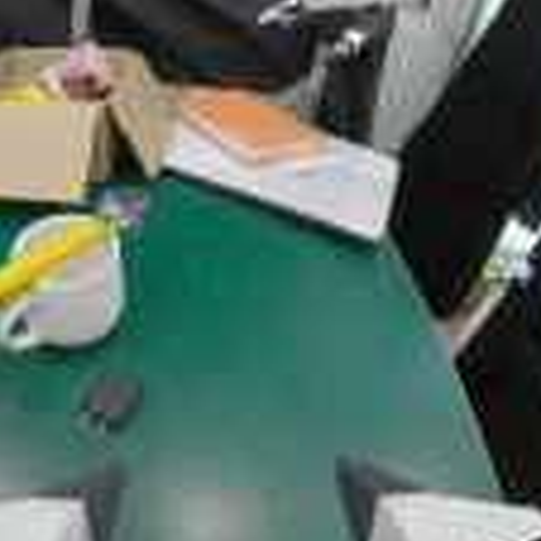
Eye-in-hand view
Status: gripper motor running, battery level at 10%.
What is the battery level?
The battery level is 10%.

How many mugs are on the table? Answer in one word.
One

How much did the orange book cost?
I can't tell the book's price from the photo.

What's the z-distance of the surface at (217, 289) from the camera? Reply in plain English.
Roughly 42.1 cm from the viewpoint.

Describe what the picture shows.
A green table holds a white mug with a yellow stick-like object across it, a small dark plug, an open cardboard box, and an orange book lying on a silver, laptop-like object, with gripper tips at the bottom edge.

